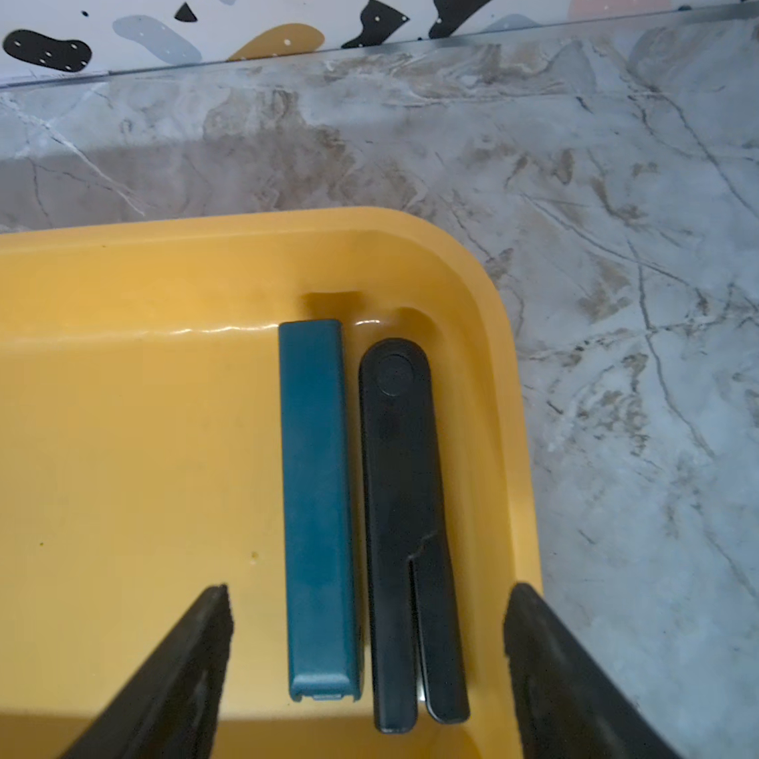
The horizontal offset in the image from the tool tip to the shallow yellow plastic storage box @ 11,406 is 0.185 meters left.
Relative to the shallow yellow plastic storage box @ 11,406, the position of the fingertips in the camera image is lower.
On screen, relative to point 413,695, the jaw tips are higher.
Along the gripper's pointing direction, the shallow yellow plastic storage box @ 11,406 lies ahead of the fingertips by 0.130 meters.
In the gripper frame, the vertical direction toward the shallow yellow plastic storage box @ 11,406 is down.
